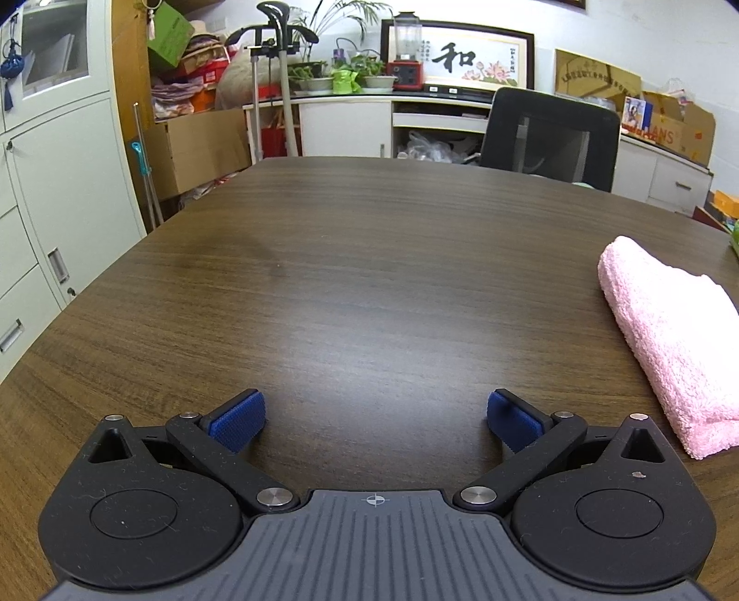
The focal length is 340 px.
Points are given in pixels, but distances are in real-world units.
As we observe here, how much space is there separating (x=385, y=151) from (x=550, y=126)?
70.0 cm

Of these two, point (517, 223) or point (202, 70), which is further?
point (202, 70)

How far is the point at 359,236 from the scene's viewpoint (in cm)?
28.4

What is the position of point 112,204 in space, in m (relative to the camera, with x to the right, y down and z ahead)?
(-0.805, -0.336, 0.782)

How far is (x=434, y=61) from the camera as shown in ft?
4.778

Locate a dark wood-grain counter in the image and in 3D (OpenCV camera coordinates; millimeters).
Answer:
(370,278), at (-5, -25, 233)

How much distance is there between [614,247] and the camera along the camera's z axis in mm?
203

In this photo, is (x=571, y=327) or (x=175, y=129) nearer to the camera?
(x=571, y=327)

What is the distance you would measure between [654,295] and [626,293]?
20mm

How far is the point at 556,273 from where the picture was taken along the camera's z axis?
0.242 meters

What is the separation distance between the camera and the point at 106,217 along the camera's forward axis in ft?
2.531

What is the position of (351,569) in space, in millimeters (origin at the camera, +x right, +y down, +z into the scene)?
(-4, 40, 44)

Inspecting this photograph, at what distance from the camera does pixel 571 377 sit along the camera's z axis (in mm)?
162

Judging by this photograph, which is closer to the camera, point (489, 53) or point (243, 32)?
point (243, 32)

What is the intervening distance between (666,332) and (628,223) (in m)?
0.291

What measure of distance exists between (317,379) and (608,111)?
110.2cm

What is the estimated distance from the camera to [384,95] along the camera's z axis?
3.972 feet

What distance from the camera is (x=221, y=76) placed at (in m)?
1.375
